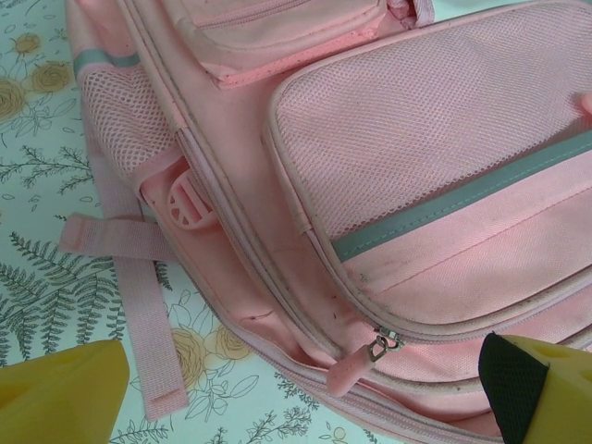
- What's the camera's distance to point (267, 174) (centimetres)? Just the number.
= 18.2
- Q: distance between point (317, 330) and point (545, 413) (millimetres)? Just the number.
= 107
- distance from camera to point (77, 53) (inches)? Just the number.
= 8.4
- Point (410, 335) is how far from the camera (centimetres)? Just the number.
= 14.5
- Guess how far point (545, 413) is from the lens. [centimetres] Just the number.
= 7.1
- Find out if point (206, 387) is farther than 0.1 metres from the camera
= Yes
